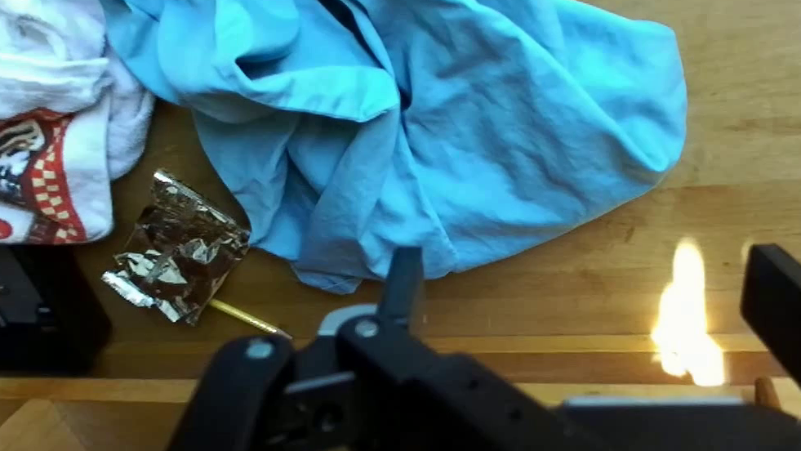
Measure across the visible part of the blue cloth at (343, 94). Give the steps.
True size ≈ 31.0 cm
Edges: (156, 94), (685, 94)
Apparent size = 685 - 156 = 529 px
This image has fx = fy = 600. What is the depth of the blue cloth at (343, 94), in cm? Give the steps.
Distance = focal length · true size / apparent size = 600 · 31.0 / 529 = 35.2 cm
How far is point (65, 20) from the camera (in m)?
0.363
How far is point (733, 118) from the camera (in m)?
0.367
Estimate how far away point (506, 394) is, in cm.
8.9
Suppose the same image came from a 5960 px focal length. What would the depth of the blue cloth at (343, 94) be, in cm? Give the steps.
Distance = focal length · true size / apparent size = 5960 · 31.0 / 529 = 349.3 cm
